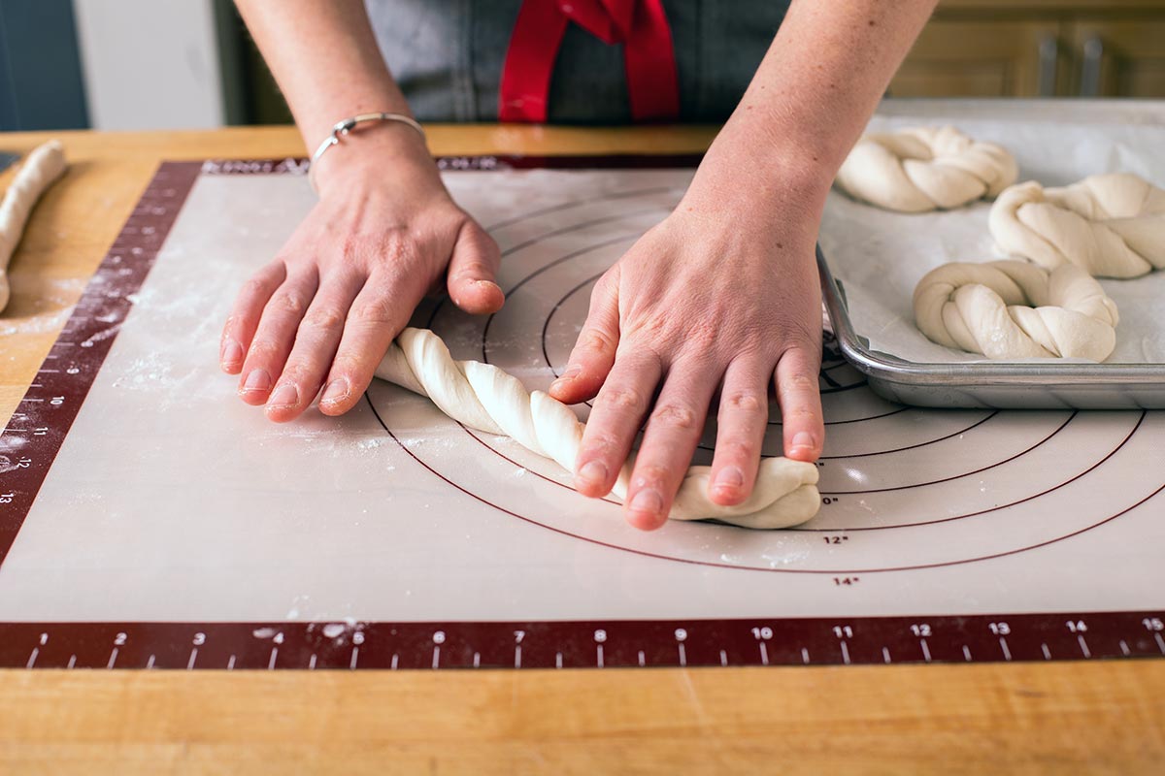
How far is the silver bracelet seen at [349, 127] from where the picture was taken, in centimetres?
Looking through the camera, the silver bracelet seen at [349, 127] is about 68.5 centimetres away.
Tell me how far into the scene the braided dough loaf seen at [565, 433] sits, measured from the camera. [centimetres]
The braided dough loaf seen at [565, 433] sits 53.4 centimetres from the camera.
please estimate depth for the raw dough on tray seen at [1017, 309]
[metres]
Seen from the camera, the raw dough on tray seen at [1017, 309] lies at a depth of 0.597 metres.
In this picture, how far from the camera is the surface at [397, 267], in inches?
The surface at [397, 267] is at a depth of 24.0 inches.
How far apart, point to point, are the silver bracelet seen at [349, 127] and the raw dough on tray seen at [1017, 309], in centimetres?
distance from the silver bracelet seen at [349, 127] to the raw dough on tray seen at [1017, 309] is roughly 29.6 centimetres
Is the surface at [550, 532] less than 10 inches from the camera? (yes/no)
No.
